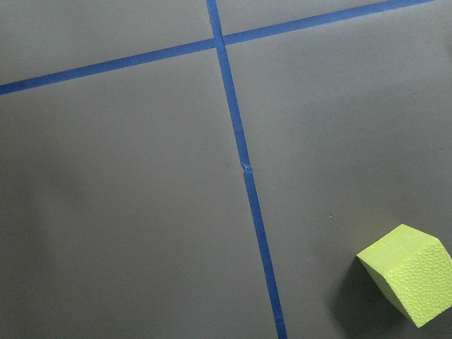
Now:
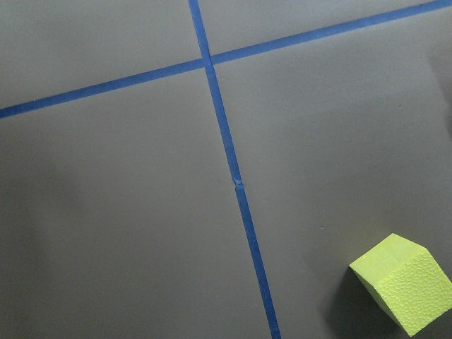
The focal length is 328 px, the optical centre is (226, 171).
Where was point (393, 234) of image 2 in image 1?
[402, 224]
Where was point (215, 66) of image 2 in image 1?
[226, 46]
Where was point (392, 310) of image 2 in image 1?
[401, 300]
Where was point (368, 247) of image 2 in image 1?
[376, 237]
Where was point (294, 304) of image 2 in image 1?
[299, 293]
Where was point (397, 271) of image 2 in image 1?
[408, 261]
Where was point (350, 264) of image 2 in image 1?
[358, 253]
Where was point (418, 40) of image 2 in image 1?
[436, 27]
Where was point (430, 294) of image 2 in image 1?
[440, 285]
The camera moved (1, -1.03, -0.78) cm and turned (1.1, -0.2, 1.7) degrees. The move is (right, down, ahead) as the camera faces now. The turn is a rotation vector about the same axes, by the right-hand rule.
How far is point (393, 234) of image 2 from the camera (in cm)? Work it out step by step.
In image 1: (402, 224)
Lens distortion: small
With the camera's turn undone = (402, 224) rotated by (-1.1, 0.2, -1.7) degrees = (406, 225)
Shift in x = 406 - 393 = 13 px
Pixels from centre = 406 - 226 = 180 px
Depth = (focal length * move right - pixels from centre * move ahead) / shift = (328 * 1 - 180 * (-0.78)) / 13 = (328 - (-140.4)) / 13 = 468.4 / 13 = 36.0 cm
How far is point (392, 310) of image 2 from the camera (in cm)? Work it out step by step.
In image 1: (401, 300)
Lens distortion: small
With the camera's turn undone = (401, 300) rotated by (-1.1, 0.2, -1.7) degrees = (408, 302)
Shift in x = 408 - 392 = 16 px
Pixels from centre = 408 - 226 = 182 px
Depth = (focal length * move right - pixels from centre * move ahead) / shift = (328 * 1 - 182 * (-0.78)) / 16 = (328 - (-141.96)) / 16 = 469.96 / 16 = 29.4 cm
